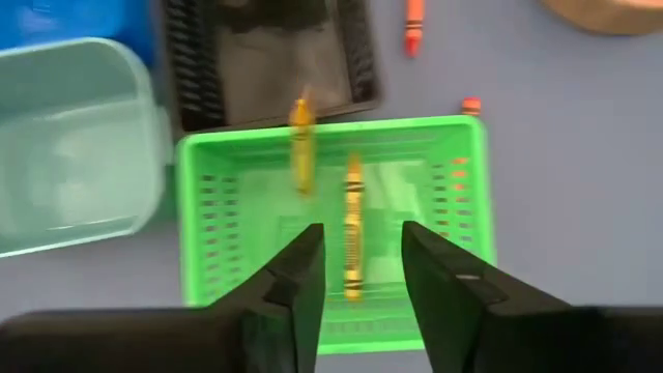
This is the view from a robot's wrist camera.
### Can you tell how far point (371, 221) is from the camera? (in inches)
8.7 in

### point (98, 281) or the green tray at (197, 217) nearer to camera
The green tray at (197, 217)

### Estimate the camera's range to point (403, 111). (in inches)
8.9 in

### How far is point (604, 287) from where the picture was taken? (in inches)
8.5 in

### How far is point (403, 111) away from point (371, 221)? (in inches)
3.0 in

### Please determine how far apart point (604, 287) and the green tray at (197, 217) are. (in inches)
10.0 in

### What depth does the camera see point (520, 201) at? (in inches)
8.7 in

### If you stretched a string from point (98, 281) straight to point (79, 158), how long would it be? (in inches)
3.3 in

